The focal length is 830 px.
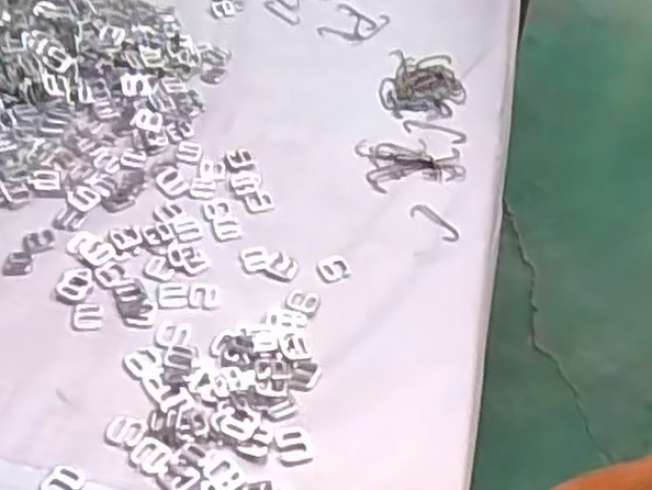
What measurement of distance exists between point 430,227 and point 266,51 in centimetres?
22.9

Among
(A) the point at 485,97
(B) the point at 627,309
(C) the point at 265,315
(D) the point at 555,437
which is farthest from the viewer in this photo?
(B) the point at 627,309

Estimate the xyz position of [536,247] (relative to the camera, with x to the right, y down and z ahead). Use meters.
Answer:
(0.447, 0.006, 1.766)

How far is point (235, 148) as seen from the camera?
57.8 cm

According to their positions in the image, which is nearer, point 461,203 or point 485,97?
point 461,203

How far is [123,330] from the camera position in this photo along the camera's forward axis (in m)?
0.462

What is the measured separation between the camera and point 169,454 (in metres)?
0.404

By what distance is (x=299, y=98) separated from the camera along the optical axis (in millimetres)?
636

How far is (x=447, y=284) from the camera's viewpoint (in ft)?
1.658

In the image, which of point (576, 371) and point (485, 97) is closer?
point (485, 97)

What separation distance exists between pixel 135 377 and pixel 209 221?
0.126m

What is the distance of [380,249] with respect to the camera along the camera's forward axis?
1.721ft

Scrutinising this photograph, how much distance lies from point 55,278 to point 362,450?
8.15 inches

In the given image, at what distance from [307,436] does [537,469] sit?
101.3cm

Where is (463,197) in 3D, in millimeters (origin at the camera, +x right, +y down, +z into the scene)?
(93, -32, 564)

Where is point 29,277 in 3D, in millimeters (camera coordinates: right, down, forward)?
(-173, 19, 481)

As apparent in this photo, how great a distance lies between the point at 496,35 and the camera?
72.0 centimetres

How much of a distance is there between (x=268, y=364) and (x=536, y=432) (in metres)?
1.041

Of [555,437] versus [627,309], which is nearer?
[555,437]

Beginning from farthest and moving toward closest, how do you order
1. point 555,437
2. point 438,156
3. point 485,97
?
point 555,437 → point 485,97 → point 438,156

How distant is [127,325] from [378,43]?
354 mm

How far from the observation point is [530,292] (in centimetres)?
165.6

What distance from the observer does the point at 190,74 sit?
2.098ft
